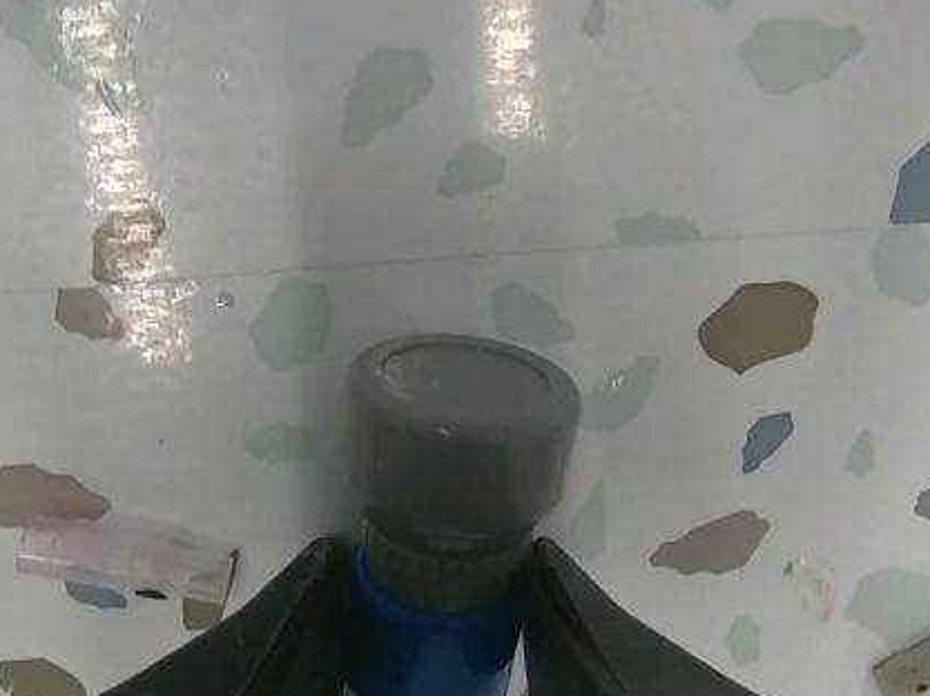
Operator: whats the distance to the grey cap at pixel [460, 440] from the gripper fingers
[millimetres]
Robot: 41 mm
